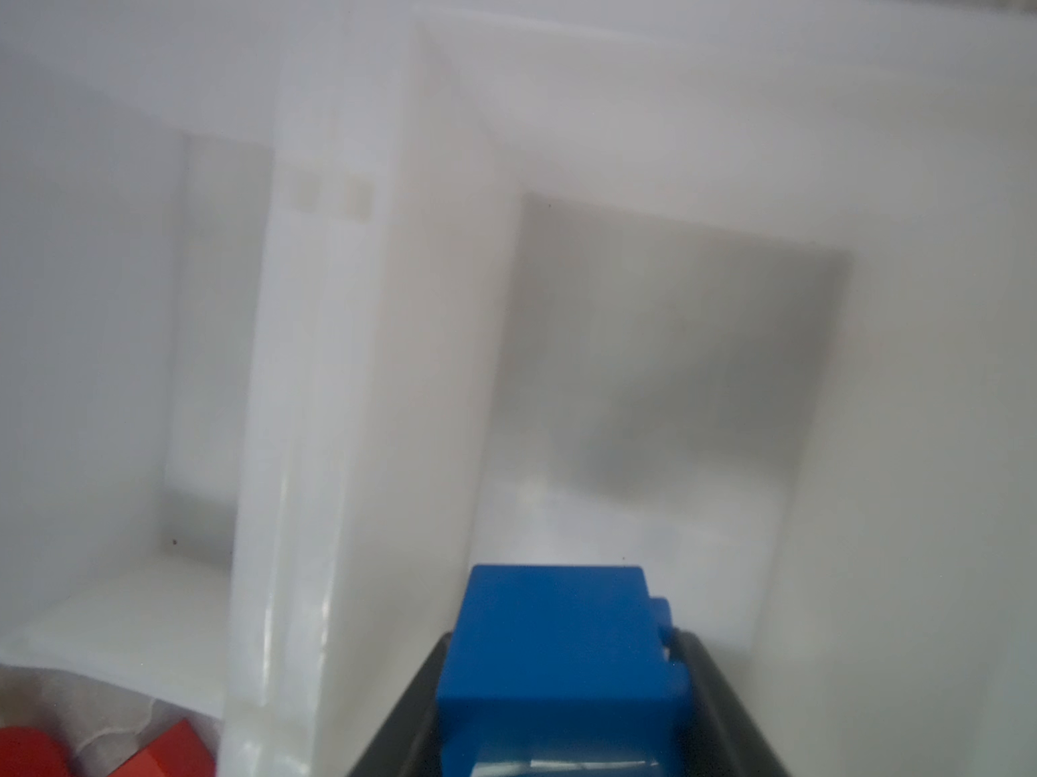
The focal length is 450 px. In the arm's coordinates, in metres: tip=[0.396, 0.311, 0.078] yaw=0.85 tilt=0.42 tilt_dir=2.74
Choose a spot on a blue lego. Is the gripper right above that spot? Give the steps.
Blue lego: at (563, 693)
Spot straight below the gripper: (564, 657)
Gap right in the picture ≈ 0.003 m
Gap up in the picture ≈ 0.008 m (as if seen from straight overhead; perspective puts the point's pixel below the landing spot)
Picture right, in the arm's axes = (cos(yaw), sin(yaw)) = (cos(0.85), sin(0.85)) = (0.660, 0.751)
Picture up, in the arm's axes = (-sin(yaw), cos(yaw)) = (-0.751, 0.660)
Move = gap right × picture right + gap up × picture up = 0.003 × (0.660, 0.751) + 0.008 × (-0.751, 0.660) = (-0.004, 0.008) m
Goal = tip + move = (0.396, 0.311) + (-0.004, 0.008) = (0.392, 0.319) m
Distance to move = √((-0.004)² + 0.008²) = 0.009 m
Lined up (within 0.02 m)? 0.009 < 0.02, so yes
